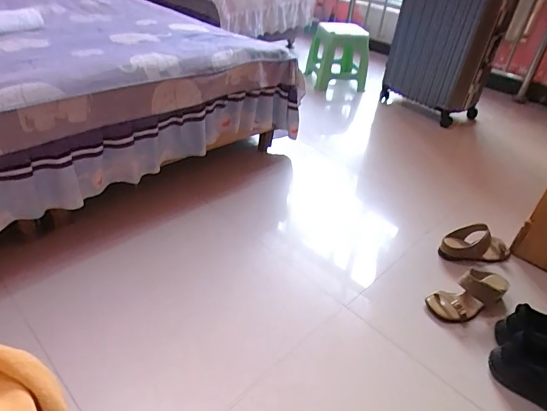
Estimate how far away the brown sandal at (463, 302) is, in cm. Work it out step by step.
Endpoints: (436, 317), (501, 275)
True size ≈ 20.2 cm
Size in pixels = sqrt((501 - 436)^2 + (317 - 275)^2) = 77 px
Focal length ≈ 400 px
Depth = focal length * true size / size in pixels = 400 * 20.2 / 77 = 104.9 cm
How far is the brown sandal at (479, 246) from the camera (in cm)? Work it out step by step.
Endpoints: (438, 249), (510, 252)
True size ≈ 21.8 cm
Size in pixels = sqrt((510 - 438)^2 + (252 - 249)^2) = 72 px
Depth = focal length * true size / size in pixels = 400 * 21.8 / 72 = 121.1 cm
